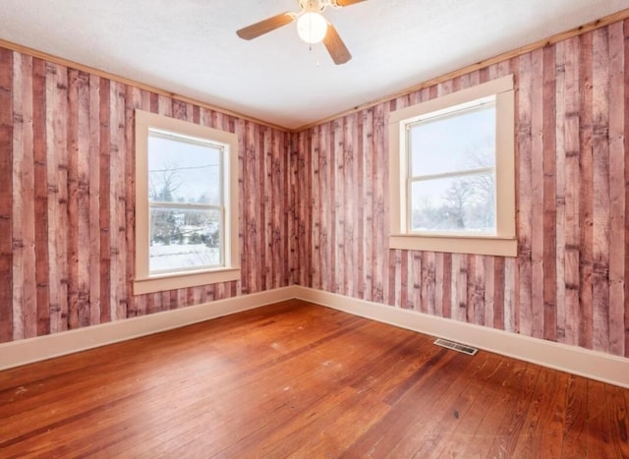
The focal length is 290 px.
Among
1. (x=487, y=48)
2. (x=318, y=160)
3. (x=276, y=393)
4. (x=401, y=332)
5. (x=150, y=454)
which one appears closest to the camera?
(x=150, y=454)

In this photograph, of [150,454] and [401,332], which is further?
[401,332]

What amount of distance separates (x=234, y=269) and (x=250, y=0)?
2868 millimetres

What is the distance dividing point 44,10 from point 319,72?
208 centimetres

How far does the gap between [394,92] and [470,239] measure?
180 cm

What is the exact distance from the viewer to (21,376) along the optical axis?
2244 millimetres

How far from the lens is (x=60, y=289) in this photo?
2.66 meters

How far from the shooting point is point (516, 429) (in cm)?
167

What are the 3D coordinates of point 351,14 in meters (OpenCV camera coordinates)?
(0.26, -1.51, 2.07)

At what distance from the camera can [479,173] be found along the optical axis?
2.82 m

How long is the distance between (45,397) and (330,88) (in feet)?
11.6

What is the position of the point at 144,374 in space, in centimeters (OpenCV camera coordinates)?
(-131, 112, 227)

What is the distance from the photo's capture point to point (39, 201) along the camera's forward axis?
2.55 meters

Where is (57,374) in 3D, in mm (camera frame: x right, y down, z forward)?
(-1982, 1122, 2273)

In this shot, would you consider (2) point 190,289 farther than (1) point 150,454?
Yes

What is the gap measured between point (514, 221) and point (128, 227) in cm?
369

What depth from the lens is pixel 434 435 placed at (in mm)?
1622

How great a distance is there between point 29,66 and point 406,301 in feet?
13.6

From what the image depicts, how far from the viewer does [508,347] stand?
8.46ft

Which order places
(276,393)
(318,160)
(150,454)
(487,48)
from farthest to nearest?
1. (318,160)
2. (487,48)
3. (276,393)
4. (150,454)

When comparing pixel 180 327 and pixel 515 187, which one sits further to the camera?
pixel 180 327

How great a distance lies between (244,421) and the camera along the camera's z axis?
1.74m

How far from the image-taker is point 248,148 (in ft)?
13.2
